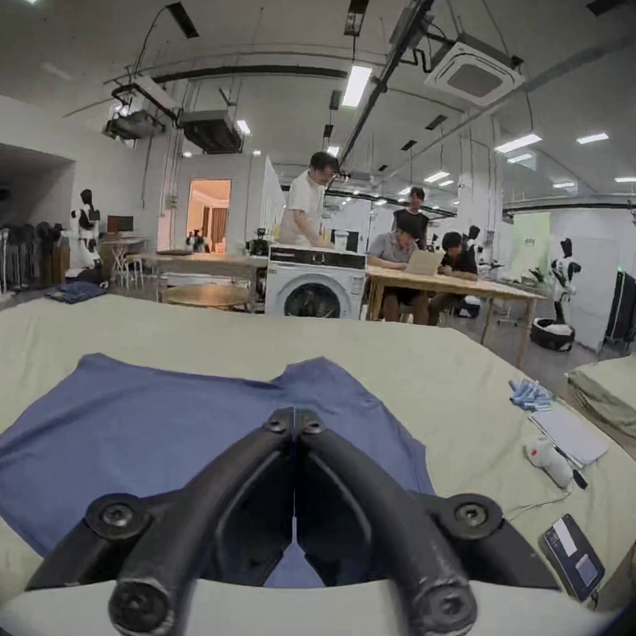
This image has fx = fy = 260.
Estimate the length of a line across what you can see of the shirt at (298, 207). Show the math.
Physical size ≈ 27.0 cm
Edge pixels: (286, 206), (320, 211)
Size in pixels = √((320 − 286)² + (211 − 206)²) = 34 px
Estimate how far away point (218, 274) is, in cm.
166.0
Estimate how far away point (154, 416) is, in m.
0.352
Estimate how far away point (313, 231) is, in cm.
191.4
